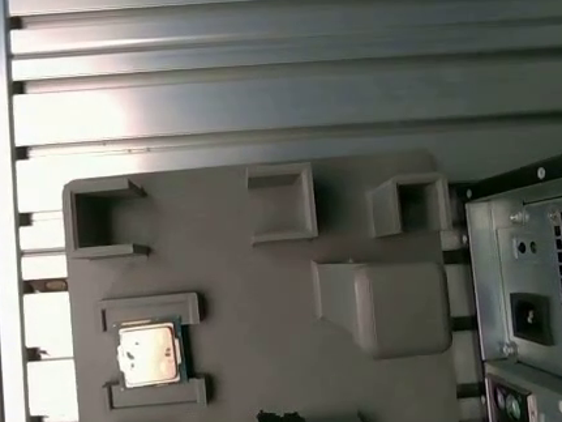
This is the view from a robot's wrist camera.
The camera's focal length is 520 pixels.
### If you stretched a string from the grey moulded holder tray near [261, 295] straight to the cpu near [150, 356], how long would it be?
Somewhere around 2.8 inches.

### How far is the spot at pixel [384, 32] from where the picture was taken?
The depth is 12.7 inches.

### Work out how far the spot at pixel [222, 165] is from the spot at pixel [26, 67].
That's roughly 5.2 inches.

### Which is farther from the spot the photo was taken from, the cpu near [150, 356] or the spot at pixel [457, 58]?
The spot at pixel [457, 58] is the more distant one.

